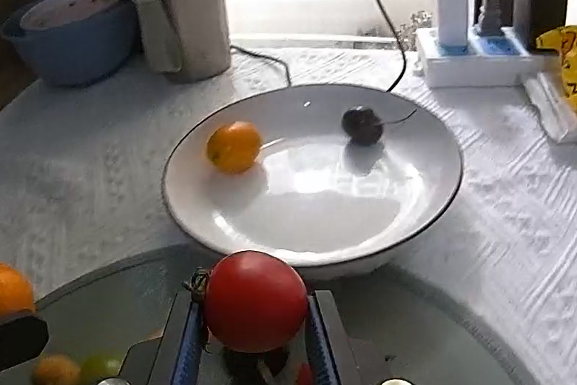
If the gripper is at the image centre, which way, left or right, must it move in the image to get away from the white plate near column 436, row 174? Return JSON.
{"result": "left"}
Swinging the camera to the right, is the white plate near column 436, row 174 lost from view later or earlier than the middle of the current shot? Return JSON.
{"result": "later"}
